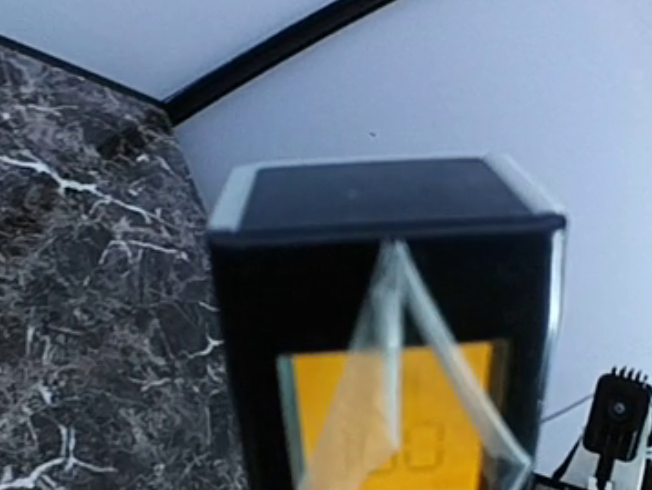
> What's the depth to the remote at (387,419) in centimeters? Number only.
5.6
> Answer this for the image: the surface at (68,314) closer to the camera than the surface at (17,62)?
Yes
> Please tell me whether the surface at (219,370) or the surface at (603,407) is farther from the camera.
surface at (219,370)
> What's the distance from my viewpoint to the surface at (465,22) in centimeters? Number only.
78.6
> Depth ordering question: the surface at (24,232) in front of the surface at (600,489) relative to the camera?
No
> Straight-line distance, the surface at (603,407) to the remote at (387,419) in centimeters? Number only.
32.7
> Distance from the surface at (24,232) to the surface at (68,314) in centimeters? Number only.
7.3
